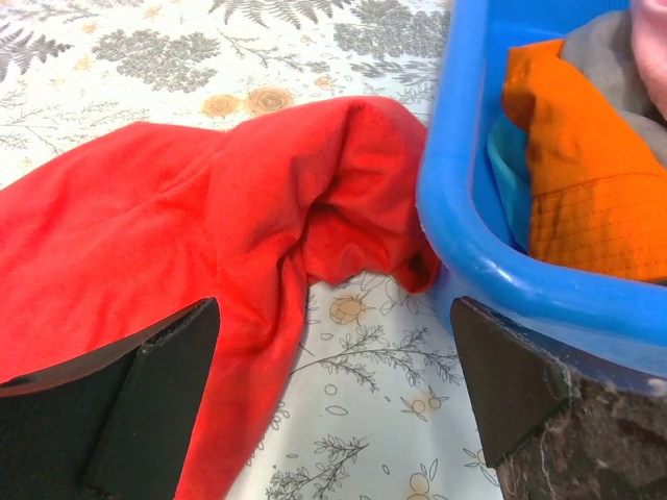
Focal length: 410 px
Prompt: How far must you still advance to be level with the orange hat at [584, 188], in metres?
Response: 0.066 m.

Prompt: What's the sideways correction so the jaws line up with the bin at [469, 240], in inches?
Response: Right 1.6 in.

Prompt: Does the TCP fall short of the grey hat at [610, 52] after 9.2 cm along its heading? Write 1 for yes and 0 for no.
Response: 1

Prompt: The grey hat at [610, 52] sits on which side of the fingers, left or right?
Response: Right.

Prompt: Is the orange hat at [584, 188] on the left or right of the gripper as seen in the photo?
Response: Right.

